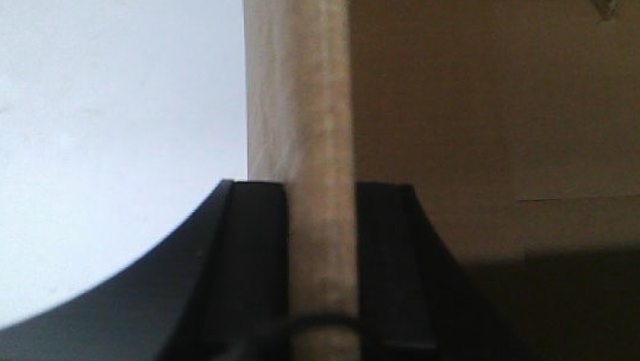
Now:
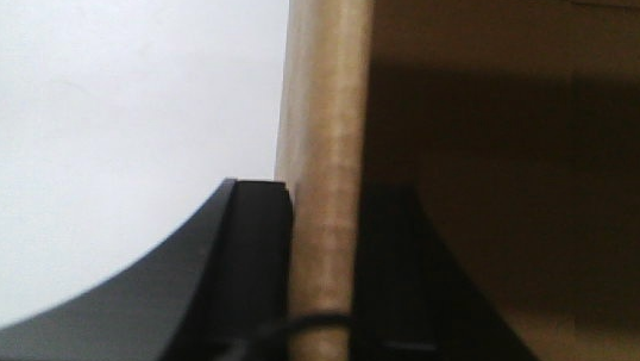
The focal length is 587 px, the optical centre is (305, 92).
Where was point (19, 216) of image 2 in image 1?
[4, 313]
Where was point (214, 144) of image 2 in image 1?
[166, 218]
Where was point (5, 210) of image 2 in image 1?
out of view
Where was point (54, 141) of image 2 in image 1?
[26, 246]
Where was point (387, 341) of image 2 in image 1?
on the gripper
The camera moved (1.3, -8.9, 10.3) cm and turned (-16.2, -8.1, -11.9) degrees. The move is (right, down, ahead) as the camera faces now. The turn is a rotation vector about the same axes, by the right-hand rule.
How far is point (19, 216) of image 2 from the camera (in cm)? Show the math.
Same point in image 1: (4, 313)
Lens distortion: small
With the camera's turn undone = (4, 313) rotated by (16.2, 8.1, 11.9) degrees = (95, 80)
Disparity in y = 80 − 216 = -136 px
Pixels from centre = 80 − 92 = -12 px
Depth = (focal length × move down − pixels from centre × move ahead) ÷ disparity = (587 × (-8.9) − (-12) × 10.3) ÷ (-136) = (-5224.3 − (-123.6)) ÷ (-136) = -5100.7 ÷ (-136) = 37.5 cm
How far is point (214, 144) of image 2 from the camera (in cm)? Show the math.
Same point in image 1: (166, 218)
Lens distortion: small
With the camera's turn undone = (166, 218) rotated by (16.2, 8.1, 11.9) degrees = (248, 28)
Disparity in y = 28 − 144 = -116 px
Pixels from centre = 28 − 92 = -64 px
Depth = (focal length × move down − pixels from centre × move ahead) ÷ disparity = (587 × (-8.9) − (-64) × 10.3) ÷ (-116) = (-5224.3 − (-659.2)) ÷ (-116) = -4565.1 ÷ (-116) = 39.4 cm
